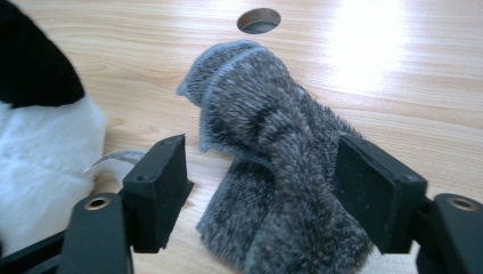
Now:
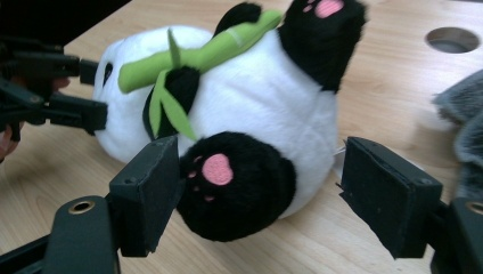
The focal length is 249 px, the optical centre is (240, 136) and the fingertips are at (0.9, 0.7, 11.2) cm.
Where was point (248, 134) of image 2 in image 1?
out of view
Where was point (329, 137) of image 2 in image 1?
[48, 158]
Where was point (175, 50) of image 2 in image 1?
out of view
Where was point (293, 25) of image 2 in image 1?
out of view
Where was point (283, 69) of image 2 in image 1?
out of view
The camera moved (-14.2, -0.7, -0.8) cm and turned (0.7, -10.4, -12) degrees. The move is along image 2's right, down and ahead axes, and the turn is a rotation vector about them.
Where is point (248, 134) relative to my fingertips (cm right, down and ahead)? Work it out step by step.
In image 1: out of view, so can't triangulate
Depth ~ 14.3 cm
Right of the camera = (x - centre x) * depth / focal length = (248 - 240) * 14.3 / 249 = 0.5 cm
Down from the camera = (y - centre y) * depth / focal length = (134 - 136) * 14.3 / 249 = -0.1 cm
Offset = (right, down, depth) - fingertips = (0.5, -0.1, 14.3) - (0.9, 0.7, 11.2) = (-0.4, -0.8, 3.1) cm
If I closed now, would that point be between the fingertips? no
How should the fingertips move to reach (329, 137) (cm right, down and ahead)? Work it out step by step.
In image 1: (48, 158)
Lens distortion: small
With the camera's turn undone = (48, 158) rotated by (-0.7, 10.4, 12) degrees = (111, 127)
Disparity in x = 111 - 329 = -218 px
Pixels from centre = 111 - 240 = -129 px
Depth = (focal length * move right - pixels from centre * move ahead) / disparity = (249 * (-14.2) - (-129) * (-0.8)) / (-218) = (-3535.8 - 103.2) / (-218) = -3639 / (-218) = 16.7 cm
Right of the camera = (x - centre x) * depth / focal length = (329 - 240) * 16.7 / 249 = 6.0 cm
Down from the camera = (y - centre y) * depth / focal length = (137 - 136) * 16.7 / 249 = 0.1 cm
Offset = (right, down, depth) - fingertips = (6.0, 0.1, 16.7) - (0.9, 0.7, 11.2) = (5.1, -0.6, 5.5) cm
If I closed now, would that point be between the fingertips? no
